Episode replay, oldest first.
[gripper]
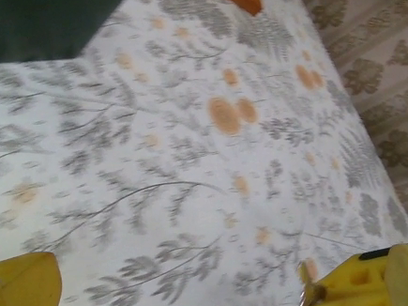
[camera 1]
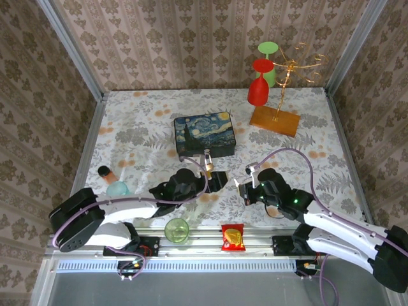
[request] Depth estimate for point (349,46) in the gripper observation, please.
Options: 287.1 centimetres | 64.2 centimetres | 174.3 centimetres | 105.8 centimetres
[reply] 64.2 centimetres
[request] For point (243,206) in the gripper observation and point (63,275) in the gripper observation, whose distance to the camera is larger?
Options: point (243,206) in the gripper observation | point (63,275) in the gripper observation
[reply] point (243,206) in the gripper observation
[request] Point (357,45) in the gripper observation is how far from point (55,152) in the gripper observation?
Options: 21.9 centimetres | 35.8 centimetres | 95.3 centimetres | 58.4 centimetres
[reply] 58.4 centimetres
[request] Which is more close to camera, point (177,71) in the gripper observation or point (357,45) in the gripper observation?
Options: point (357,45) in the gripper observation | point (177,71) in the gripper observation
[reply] point (177,71) in the gripper observation
